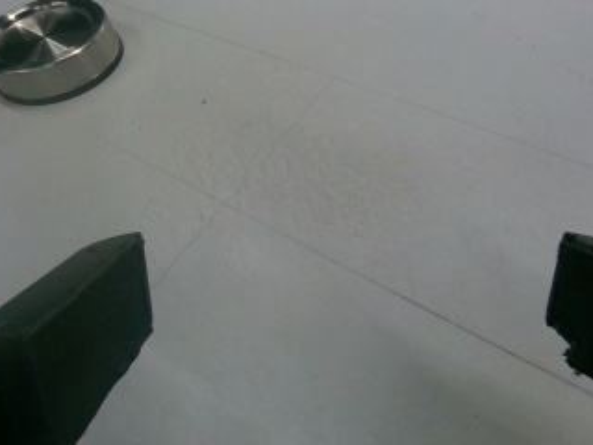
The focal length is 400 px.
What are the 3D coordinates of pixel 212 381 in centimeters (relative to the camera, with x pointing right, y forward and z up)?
(-2.8, 13.7, -5.4)

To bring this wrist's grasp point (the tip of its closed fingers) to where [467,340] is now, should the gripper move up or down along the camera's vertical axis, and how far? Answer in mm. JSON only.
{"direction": "down", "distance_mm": 34}

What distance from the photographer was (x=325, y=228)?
0.164 meters

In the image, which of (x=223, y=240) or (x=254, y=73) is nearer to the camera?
(x=223, y=240)

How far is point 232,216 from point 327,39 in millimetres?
125

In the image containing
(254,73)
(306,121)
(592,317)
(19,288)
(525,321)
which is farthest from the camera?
(254,73)

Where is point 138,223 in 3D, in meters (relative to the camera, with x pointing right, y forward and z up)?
(-0.068, 0.175, 0.000)

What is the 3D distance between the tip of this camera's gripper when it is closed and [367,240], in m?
0.050

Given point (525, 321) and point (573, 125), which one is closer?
point (525, 321)

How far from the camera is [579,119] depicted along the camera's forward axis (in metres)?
0.182

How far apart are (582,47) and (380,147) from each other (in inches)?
5.12

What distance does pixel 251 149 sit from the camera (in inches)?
7.51

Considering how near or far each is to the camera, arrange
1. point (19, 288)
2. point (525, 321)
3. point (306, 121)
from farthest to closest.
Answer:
point (306, 121) > point (19, 288) > point (525, 321)

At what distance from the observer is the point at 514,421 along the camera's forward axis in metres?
0.121

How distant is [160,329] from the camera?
149 mm

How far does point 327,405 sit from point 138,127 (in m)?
0.160

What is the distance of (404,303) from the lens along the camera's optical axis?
0.474 ft

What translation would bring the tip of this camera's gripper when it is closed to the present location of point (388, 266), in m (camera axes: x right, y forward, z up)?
(0.022, 0.041, -0.010)

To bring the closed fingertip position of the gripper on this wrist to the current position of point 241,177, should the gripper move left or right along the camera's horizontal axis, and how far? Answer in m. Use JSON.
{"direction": "left", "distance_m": 0.037}

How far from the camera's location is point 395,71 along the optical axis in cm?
21.0

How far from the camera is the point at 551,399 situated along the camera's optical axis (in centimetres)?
12.4

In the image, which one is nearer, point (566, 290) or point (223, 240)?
point (566, 290)

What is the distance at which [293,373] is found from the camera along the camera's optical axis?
0.446ft

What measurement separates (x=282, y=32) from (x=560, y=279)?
0.209 metres

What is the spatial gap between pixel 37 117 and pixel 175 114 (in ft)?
0.247

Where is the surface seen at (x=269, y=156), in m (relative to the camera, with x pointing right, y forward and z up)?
(-0.012, 0.187, 0.030)
